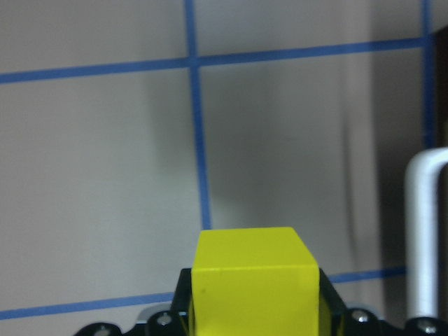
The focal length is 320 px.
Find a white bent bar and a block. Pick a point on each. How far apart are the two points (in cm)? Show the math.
White bent bar: at (425, 167), depth: about 19.2 cm
Block: at (255, 276), depth: about 12.9 cm
Gap across the image: about 11.5 cm
Depth gap = 19.2 - 12.9 = 6.3 cm
Straight-line distance = sqrt(gap across the image^2 + depth gap^2) = sqrt(11.5^2 + 6.3^2) = 13.1 cm
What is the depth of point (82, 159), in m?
0.33
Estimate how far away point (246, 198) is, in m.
0.34
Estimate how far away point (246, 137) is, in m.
0.34
